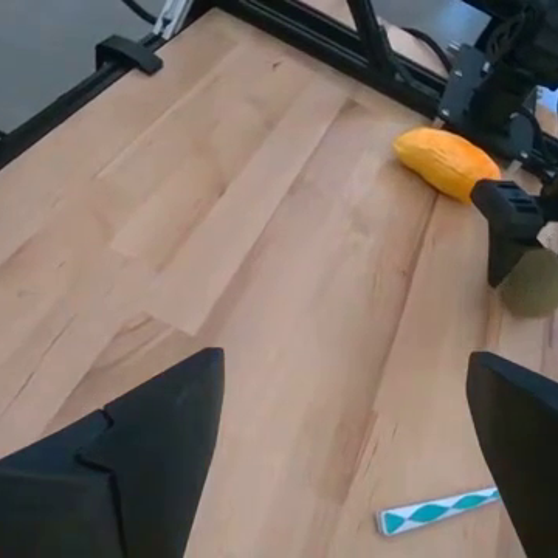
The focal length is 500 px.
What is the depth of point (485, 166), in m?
0.51
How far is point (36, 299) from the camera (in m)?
0.33
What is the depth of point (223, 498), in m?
0.30
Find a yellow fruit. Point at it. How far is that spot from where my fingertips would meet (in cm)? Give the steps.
Where the fingertips would meet: pixel (357, 367), depth ~ 10.9 cm
Yellow fruit: pixel (434, 152), depth ~ 51.2 cm
Forward = object depth - fingertip depth = 51.2 - 10.9 = 40.3 cm
Right of the fingertips ~ 11.8 cm
Down from the fingertips ~ -15.0 cm
Total distance = sqrt(forward**2 + right**2 + down**2) = sqrt(40.3**2 + 11.8**2 + (-15.0)**2) = 44.6 cm
